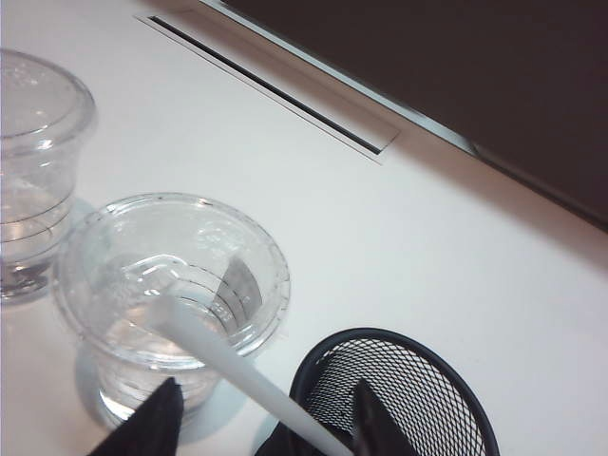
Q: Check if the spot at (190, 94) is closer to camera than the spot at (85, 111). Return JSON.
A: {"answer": false}
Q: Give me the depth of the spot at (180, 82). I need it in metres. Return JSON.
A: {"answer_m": 0.503}
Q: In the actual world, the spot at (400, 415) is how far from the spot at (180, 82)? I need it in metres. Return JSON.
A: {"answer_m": 0.439}
